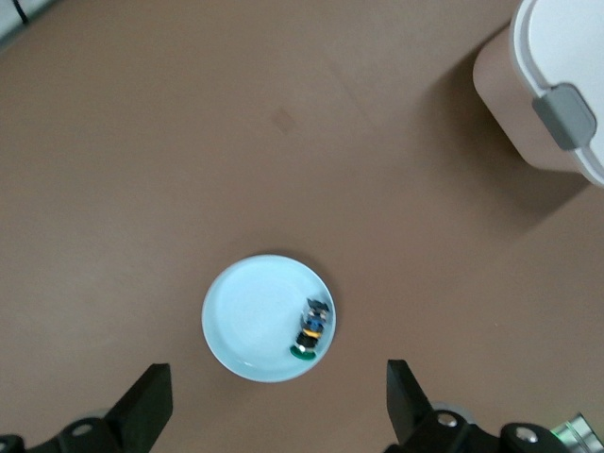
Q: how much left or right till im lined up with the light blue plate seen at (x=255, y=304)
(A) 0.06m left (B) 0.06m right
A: A
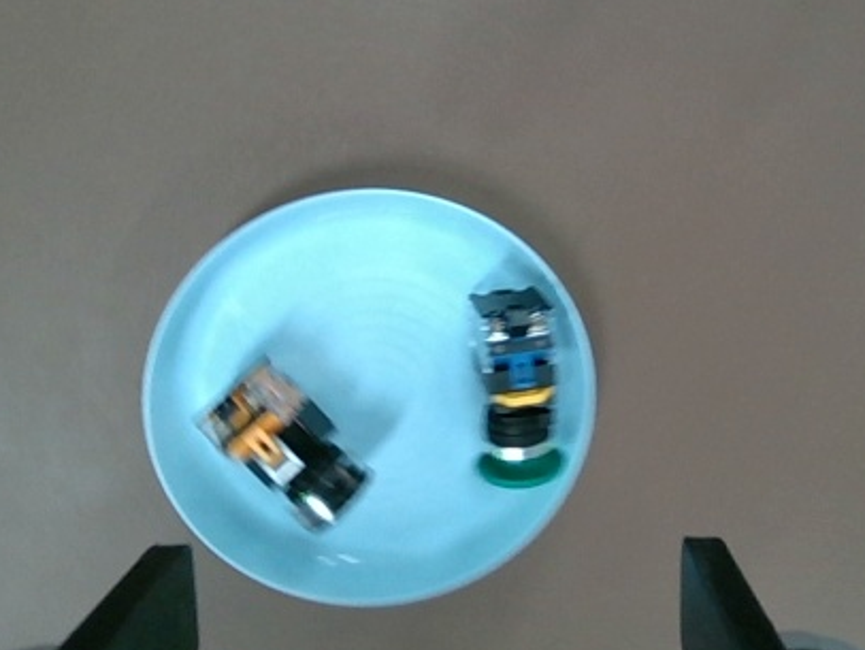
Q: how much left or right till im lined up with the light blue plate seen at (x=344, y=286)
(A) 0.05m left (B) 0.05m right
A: A
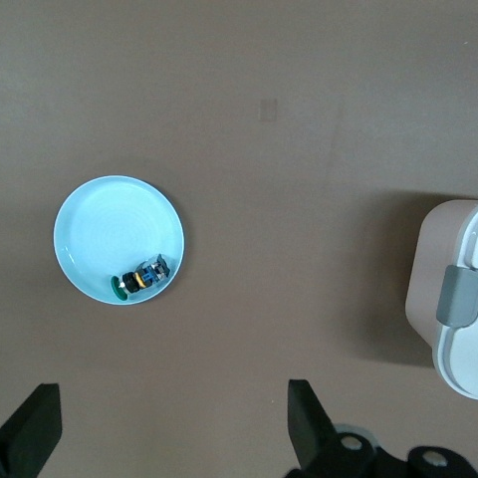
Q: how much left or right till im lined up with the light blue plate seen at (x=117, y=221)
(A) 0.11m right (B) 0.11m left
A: B
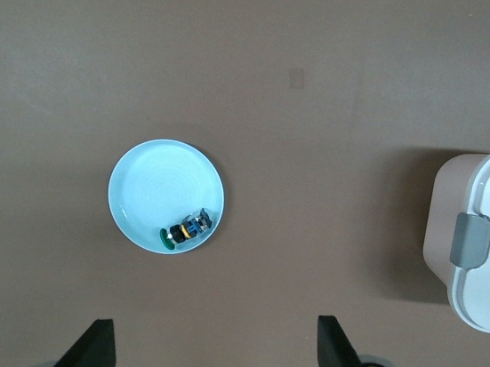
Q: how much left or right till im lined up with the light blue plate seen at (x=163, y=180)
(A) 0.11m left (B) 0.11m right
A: A
